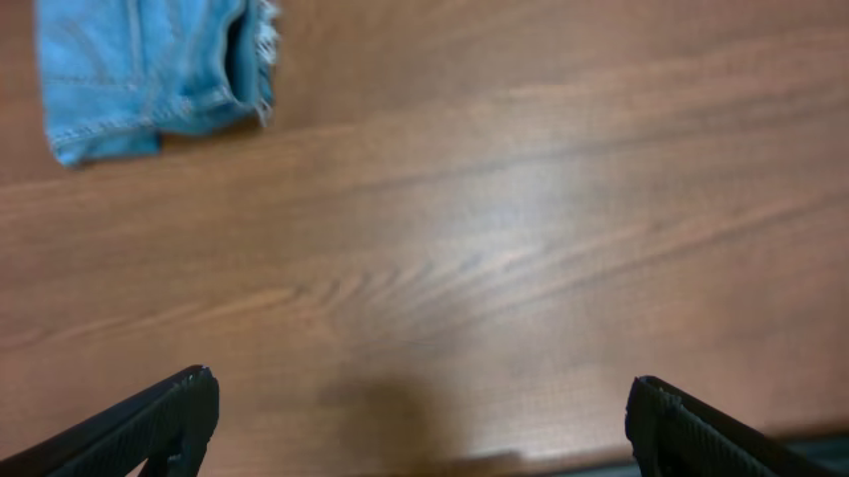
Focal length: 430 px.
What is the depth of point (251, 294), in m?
0.43
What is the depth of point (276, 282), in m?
0.43
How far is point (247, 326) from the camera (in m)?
0.43
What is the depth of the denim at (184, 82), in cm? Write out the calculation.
True size ≈ 22.7 cm
Edges: (41, 82), (269, 82)
Size in the image = 269 - 41 = 228 px
Distance = focal length * true size / size in the image = 430 * 22.7 / 228 = 42.8 cm
